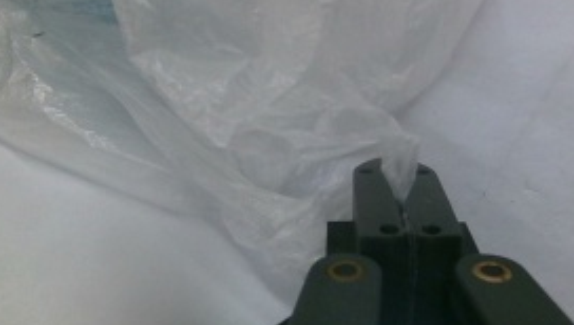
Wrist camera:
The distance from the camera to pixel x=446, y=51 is 13.1cm.
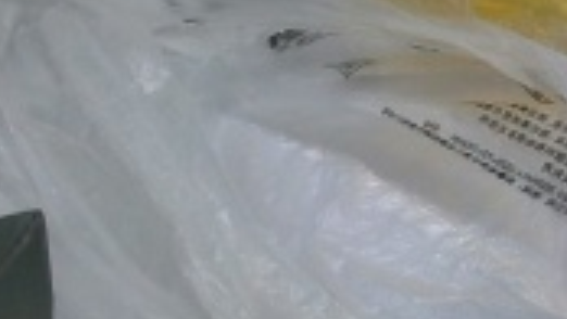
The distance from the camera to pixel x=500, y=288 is 19.4cm.
